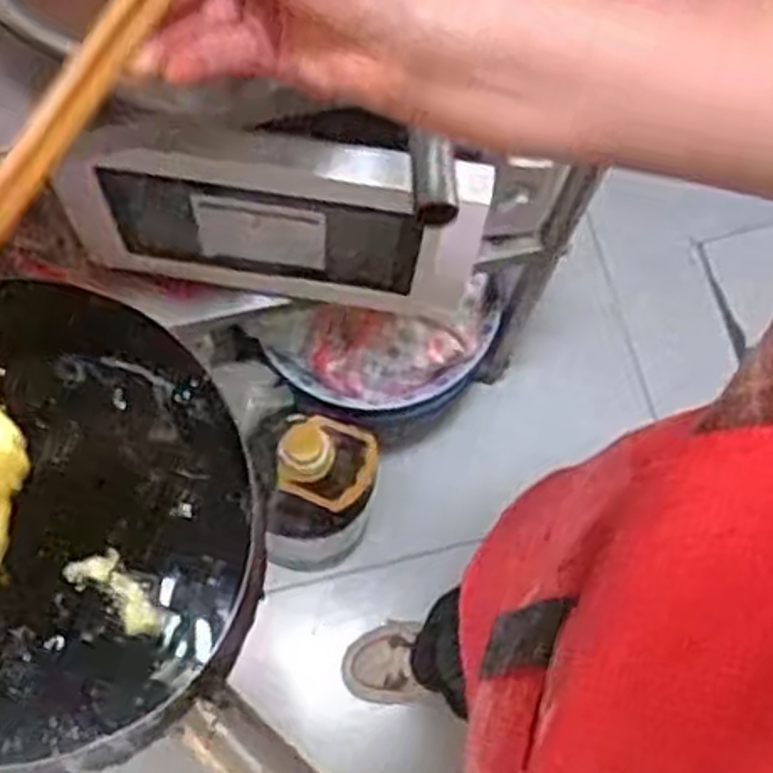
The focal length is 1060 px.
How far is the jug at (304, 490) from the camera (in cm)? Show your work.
Edges: (311, 412), (311, 572)
Physical size ~ 19.0 cm
Size in pixels = 572 - 412 = 160 px
Depth = focal length * physical size / size in pixels = 1060 * 19.0 / 160 = 125.9 cm
